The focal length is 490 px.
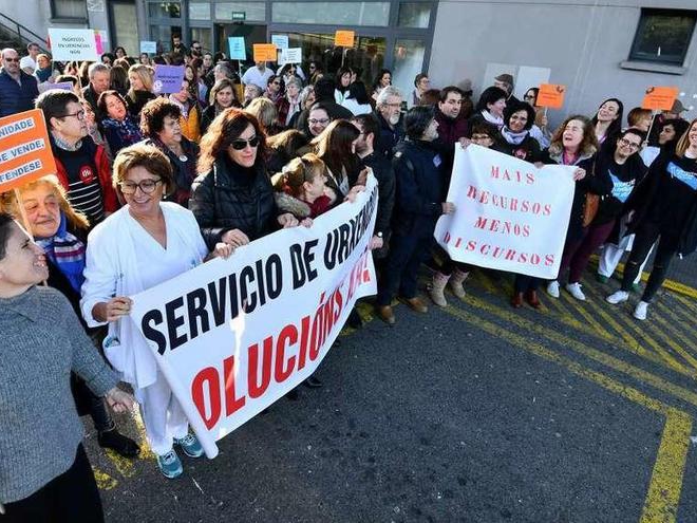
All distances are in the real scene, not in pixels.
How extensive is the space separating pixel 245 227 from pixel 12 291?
156 centimetres

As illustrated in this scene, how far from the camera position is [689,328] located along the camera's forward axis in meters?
5.32

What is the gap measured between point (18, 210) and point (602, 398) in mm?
4229

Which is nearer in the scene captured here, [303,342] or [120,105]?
[303,342]

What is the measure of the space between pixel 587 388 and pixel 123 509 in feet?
11.5

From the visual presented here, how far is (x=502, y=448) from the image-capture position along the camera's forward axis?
3374 millimetres

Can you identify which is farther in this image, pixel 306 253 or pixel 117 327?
pixel 306 253

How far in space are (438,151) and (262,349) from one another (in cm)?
263

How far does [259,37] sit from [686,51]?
1078 cm

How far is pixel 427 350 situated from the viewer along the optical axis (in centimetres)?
430

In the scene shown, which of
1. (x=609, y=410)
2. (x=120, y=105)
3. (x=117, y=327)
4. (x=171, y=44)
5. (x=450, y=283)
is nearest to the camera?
(x=117, y=327)

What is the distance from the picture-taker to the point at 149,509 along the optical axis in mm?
2601

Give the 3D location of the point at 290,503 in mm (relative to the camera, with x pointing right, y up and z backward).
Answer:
(-332, -1377, -2767)

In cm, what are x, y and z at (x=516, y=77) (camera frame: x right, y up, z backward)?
(302, 332, -914)

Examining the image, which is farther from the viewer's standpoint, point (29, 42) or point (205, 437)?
point (29, 42)

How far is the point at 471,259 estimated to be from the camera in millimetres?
4949

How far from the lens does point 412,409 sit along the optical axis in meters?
3.59

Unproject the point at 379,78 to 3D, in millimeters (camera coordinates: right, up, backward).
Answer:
(636, 3865, -10440)

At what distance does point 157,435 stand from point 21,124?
1785mm

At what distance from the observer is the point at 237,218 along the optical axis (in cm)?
295

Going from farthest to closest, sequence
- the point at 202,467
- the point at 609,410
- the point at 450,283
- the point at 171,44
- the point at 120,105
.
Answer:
the point at 171,44
the point at 450,283
the point at 120,105
the point at 609,410
the point at 202,467

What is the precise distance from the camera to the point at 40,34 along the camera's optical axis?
18.5 meters

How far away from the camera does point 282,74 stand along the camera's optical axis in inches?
425
